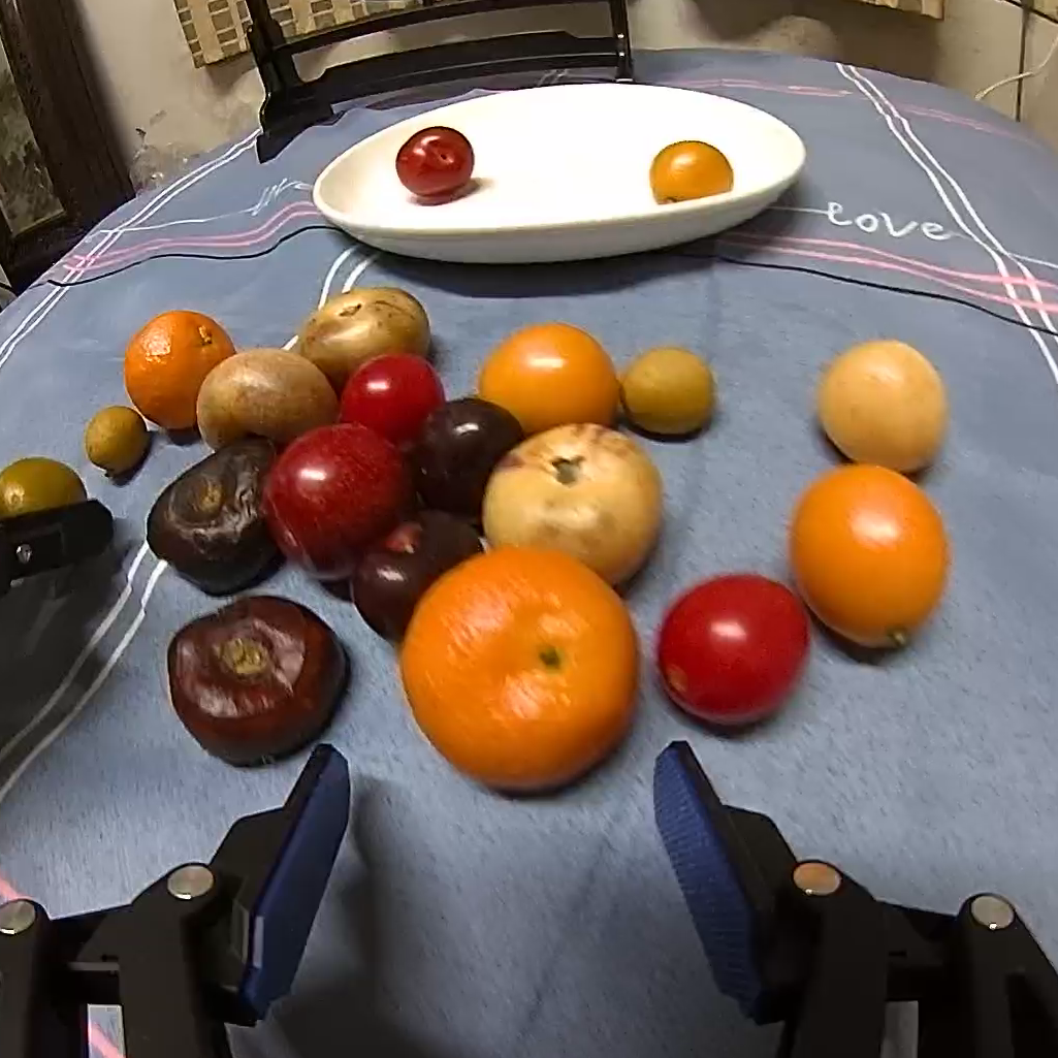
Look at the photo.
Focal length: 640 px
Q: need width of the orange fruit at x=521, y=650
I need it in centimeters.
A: Roughly 4.2 centimeters
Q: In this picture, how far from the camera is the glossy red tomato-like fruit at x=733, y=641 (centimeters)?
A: Roughly 11.2 centimeters
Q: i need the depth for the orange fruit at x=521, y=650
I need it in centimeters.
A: Roughly 10.5 centimeters
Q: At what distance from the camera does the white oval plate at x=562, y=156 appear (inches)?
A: Roughly 12.1 inches
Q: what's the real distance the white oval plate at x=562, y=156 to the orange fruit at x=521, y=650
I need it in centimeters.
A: Roughly 33.6 centimeters
